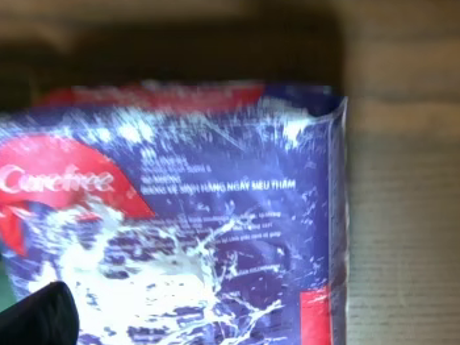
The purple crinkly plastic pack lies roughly 5.8 cm from the fingertips.
